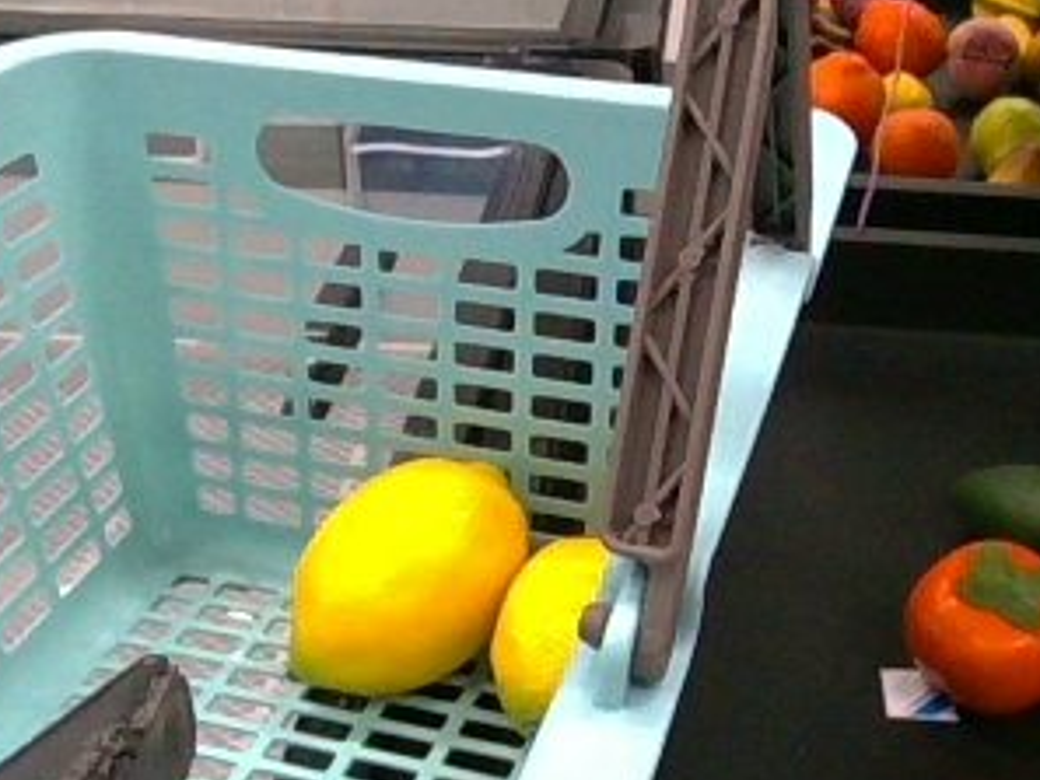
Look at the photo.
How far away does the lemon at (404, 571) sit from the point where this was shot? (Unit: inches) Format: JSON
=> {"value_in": 17.1}
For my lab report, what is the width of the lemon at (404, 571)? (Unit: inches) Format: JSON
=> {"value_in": 2.7}
